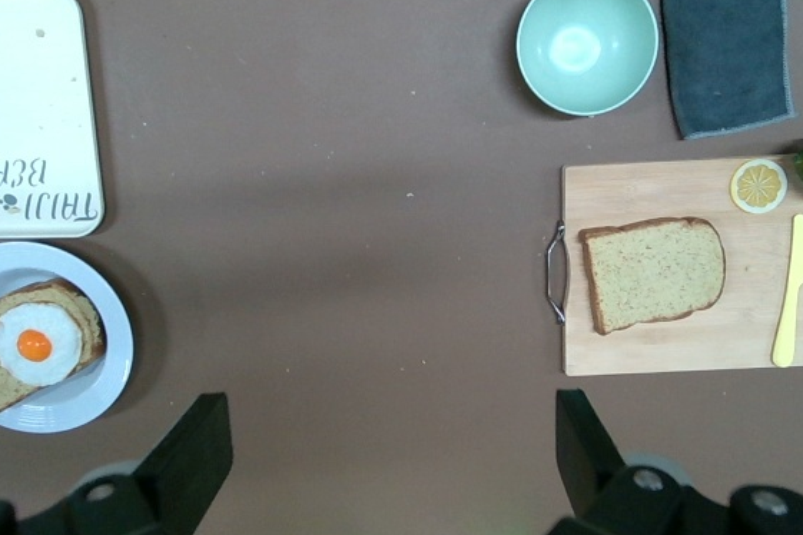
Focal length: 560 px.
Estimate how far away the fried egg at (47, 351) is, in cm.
58.5
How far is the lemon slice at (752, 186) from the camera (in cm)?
59.0
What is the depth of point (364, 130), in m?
0.58
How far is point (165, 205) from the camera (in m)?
0.60
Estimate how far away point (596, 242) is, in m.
0.59
